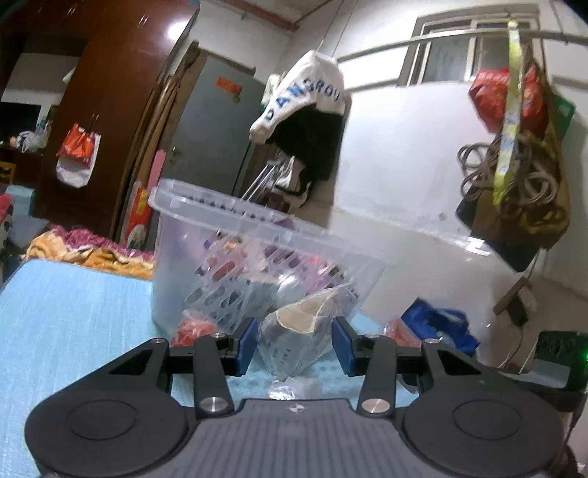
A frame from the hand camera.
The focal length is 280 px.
Relative to the camera, is point <473, 287> nearer than point <429, 381>? Answer: no
Quick sanity check: point <412, 134> more than 500 mm out from the camera? Answer: yes
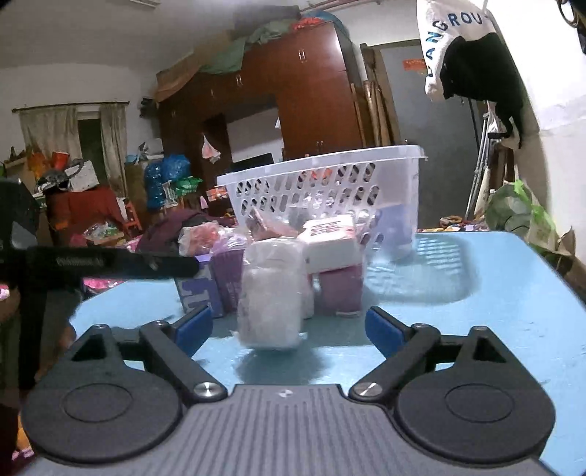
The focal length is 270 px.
Relative to the camera, is point <276, 118> nearer than point <322, 179>? Answer: no
Quick sanity check: point <421, 351> more than 100 mm out from the camera? Answer: no
